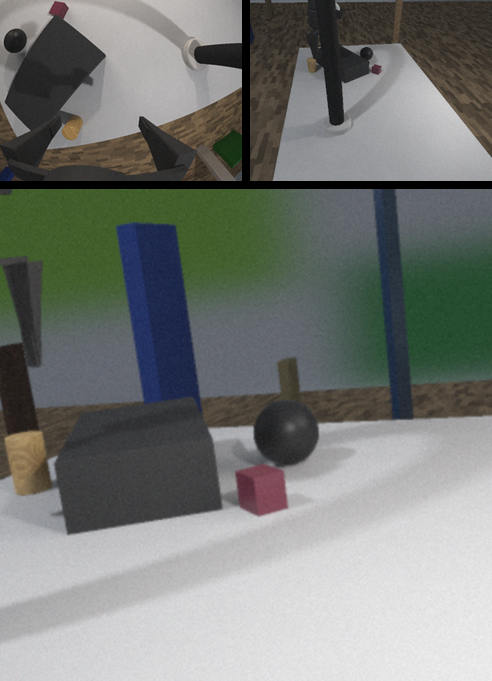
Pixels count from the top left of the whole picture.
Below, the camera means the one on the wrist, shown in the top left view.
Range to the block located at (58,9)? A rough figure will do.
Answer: ~20 centimetres
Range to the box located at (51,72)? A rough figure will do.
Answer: ~20 centimetres
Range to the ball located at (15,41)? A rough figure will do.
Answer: ~18 centimetres
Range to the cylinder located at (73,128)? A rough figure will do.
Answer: ~23 centimetres
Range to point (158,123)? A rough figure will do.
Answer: ~31 centimetres
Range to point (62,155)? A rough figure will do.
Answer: ~108 centimetres
